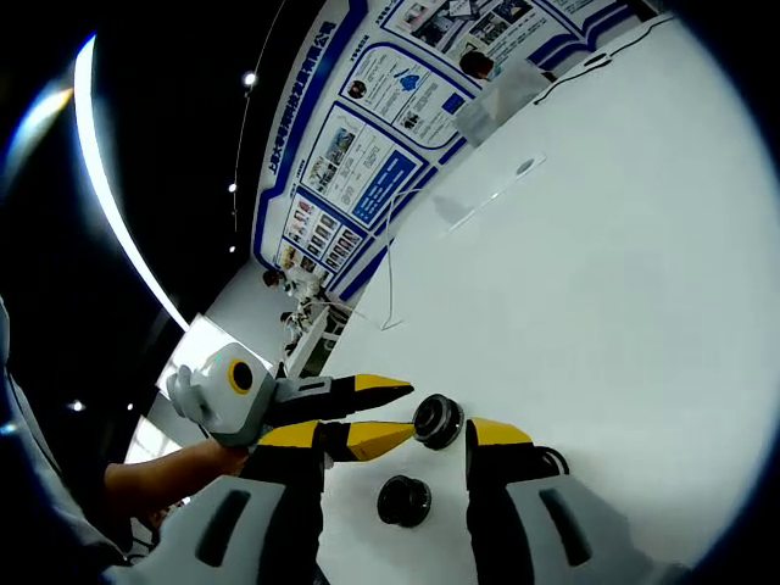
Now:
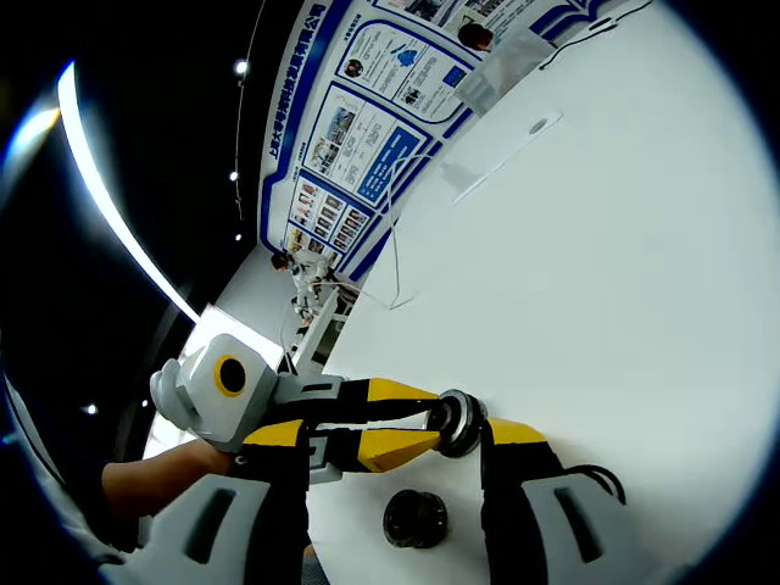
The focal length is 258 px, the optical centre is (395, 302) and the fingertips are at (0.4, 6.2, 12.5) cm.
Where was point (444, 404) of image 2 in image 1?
[429, 405]
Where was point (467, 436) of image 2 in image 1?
[446, 430]
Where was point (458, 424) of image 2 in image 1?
[439, 421]
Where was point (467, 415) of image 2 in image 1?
[447, 414]
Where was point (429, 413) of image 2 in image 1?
[416, 412]
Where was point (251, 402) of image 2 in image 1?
[256, 400]
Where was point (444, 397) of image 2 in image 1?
[429, 400]
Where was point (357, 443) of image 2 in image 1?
[346, 433]
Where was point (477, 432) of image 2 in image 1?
[455, 427]
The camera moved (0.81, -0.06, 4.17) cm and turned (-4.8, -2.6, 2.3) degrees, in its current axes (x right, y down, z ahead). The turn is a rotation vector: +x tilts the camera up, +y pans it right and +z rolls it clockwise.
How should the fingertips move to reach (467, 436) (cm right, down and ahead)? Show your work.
In image 1: (446, 430)
Lens distortion: large, but it has little effect on this depth
Without the rotation = (446, 430) rotated by (4.8, 2.6, -2.3) degrees = (461, 403)
Disparity in y = 403 - 436 = -33 px
Pixels from centre = 403 - 302 = 101 px
Depth = (focal length · move down - pixels from centre · move ahead) / disparity = (258 · (-0.06) - 101 · 4.17) / (-33) = (-15.48 - 421.17) / (-33) = -436.65 / (-33) = 13.2 cm
Right of the camera ≈ 4.2 cm
Down from the camera ≈ 7.9 cm
From the fingertips = (right, down, depth) - fingertips = (4.2, 7.9, 13.2) - (0.4, 6.2, 12.5) = (3.8, 1.7, 0.7) cm
Between the fingers? maybe
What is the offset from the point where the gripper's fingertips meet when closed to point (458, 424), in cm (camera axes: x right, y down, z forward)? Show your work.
In image 1: (439, 421)
Lens distortion: small
Without the rotation = (439, 421) rotated by (4.8, 2.6, -2.3) degrees = (454, 395)
Disparity in y = 395 - 424 = -29 px
Pixels from centre = 395 - 302 = 93 px
Depth = (focal length · move down - pixels from centre · move ahead) / disparity = (258 · (-0.06) - 93 · 4.17) / (-29) = (-15.48 - 387.81) / (-29) = -403.29 / (-29) = 13.9 cm
Right of the camera ≈ 3.8 cm
Down from the camera ≈ 7.3 cm
From the fingertips = (right, down, depth) - fingertips = (3.8, 7.3, 13.9) - (0.4, 6.2, 12.5) = (3.4, 1.1, 1.4) cm
Between the fingers? maybe
